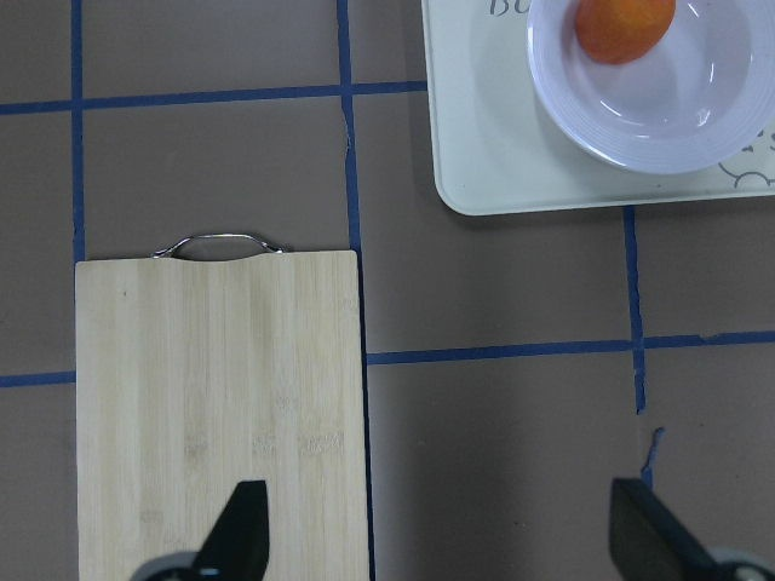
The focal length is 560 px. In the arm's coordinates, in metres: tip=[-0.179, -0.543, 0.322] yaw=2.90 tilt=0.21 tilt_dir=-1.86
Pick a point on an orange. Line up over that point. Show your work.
Orange: at (624, 27)
Where the gripper would land: (406, 394)
Error right in the picture ≈ 0.175 m
Error up in the picture ≈ 0.285 m
Picture right, in the arm's axes = (cos(yaw), sin(yaw)) = (cos(2.90), sin(2.90)) = (-0.971, 0.239)
Picture up, in the arm's axes = (-sin(yaw), cos(yaw)) = (-0.239, -0.971)
Move = error right × picture right + error up × picture up = 0.175 × (-0.971, 0.239) + 0.285 × (-0.239, -0.971) = (-0.238, -0.235) m
Target = tip + move = (-0.179, -0.543) + (-0.238, -0.235) = (-0.417, -0.778) m
Distance to move = √((-0.238)² + (-0.235)²) = 0.334 m
Lined up to begin with (within 0.02 m)? 0.334 ≥ 0.02, so no
